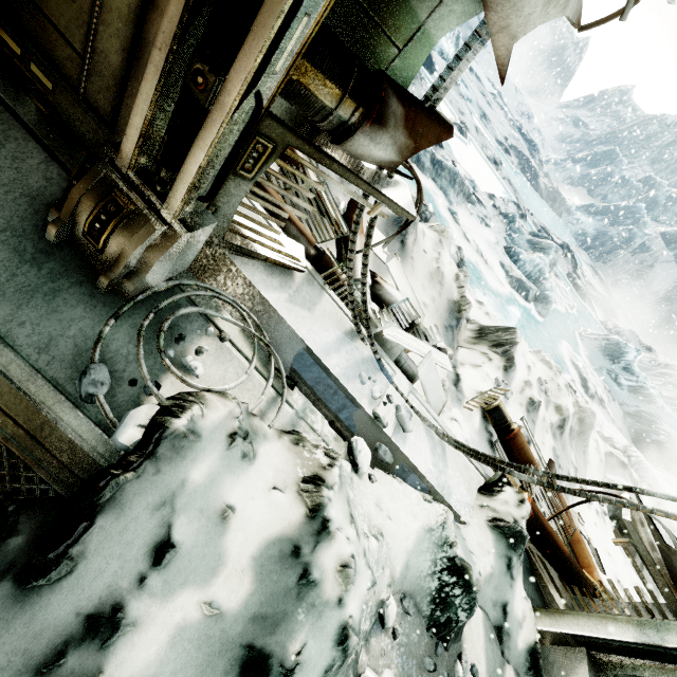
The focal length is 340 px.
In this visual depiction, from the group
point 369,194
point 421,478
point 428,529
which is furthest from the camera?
point 421,478

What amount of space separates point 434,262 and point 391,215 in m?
1.00

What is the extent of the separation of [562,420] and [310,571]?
15.8 feet

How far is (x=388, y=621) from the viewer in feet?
5.66

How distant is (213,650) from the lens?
123 centimetres

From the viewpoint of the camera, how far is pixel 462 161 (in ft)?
50.9

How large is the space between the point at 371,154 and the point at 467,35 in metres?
77.8

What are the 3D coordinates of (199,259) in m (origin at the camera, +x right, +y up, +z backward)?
(-0.80, 0.45, -1.94)

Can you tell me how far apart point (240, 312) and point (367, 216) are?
2.80m

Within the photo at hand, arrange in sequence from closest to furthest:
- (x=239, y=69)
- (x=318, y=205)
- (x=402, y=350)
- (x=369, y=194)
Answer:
1. (x=239, y=69)
2. (x=369, y=194)
3. (x=402, y=350)
4. (x=318, y=205)

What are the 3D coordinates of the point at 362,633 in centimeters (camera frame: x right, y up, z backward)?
(11, -136, -156)

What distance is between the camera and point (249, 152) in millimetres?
1531

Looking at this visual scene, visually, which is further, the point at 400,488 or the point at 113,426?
the point at 400,488

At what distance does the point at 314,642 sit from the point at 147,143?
6.74 ft

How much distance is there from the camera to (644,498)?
729cm

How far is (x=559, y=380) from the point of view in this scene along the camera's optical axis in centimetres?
528

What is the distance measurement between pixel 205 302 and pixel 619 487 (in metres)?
2.94

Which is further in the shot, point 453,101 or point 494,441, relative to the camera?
point 453,101

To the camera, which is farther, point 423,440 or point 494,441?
point 494,441

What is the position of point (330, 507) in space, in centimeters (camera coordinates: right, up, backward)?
(-4, -75, -151)

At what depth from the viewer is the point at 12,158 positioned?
1507 millimetres

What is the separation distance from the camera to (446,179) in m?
10.1

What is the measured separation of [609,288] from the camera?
30.5 m
